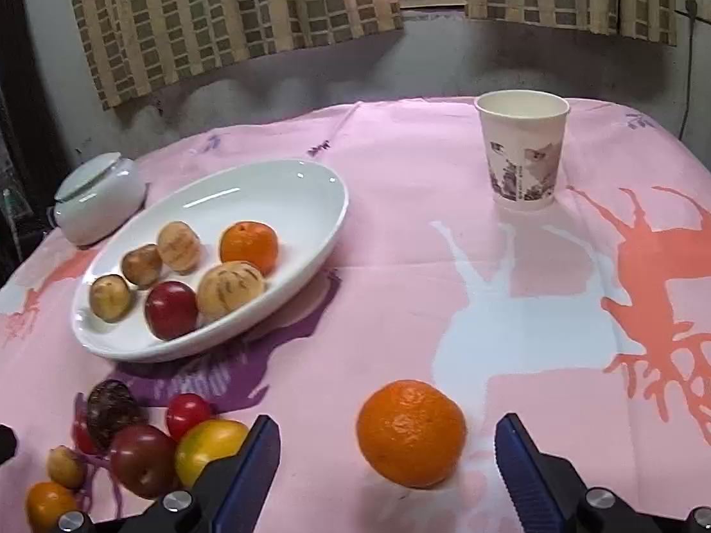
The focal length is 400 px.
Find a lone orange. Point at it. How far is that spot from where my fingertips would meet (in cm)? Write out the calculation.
Where the fingertips would meet: at (393, 429), depth ≈ 12.9 cm
Lone orange: at (412, 444), depth ≈ 14.4 cm
Ahead = object depth - fingertip depth = 14.4 - 12.9 = 1.5 cm
Right of the fingertips ≈ 0.7 cm
Down from the fingertips ≈ 1.0 cm
Total distance = √(ahead² + right² + down²) = √(1.5² + 0.7² + 1.0²) = 1.9 cm
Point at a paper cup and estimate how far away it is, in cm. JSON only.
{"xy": [524, 158], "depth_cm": 25.5}
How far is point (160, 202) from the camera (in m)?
0.36
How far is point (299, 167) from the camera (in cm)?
34.5
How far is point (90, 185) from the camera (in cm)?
35.8
